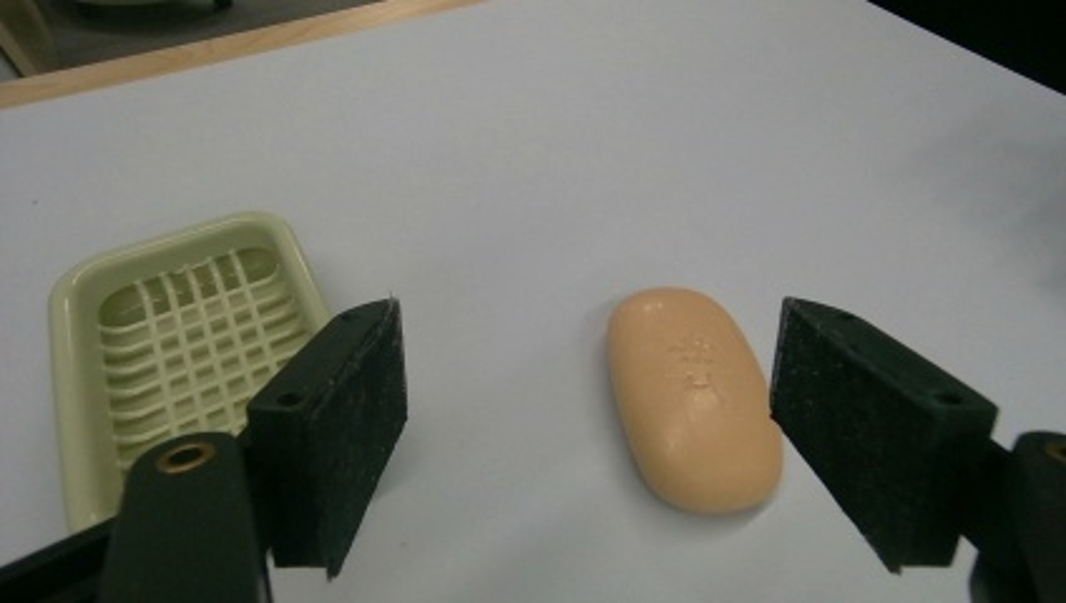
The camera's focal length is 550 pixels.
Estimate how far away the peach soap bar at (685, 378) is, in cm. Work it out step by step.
Actual size ≈ 8.9 cm
Endpoints: (659, 288), (726, 514)
Apparent size = √((726 - 659)² + (514 - 288)²) = 236 px
Depth = focal length × actual size / apparent size = 550 × 8.9 / 236 = 20.7 cm
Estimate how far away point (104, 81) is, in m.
0.333
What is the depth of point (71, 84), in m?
0.329
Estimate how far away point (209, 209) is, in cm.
26.5
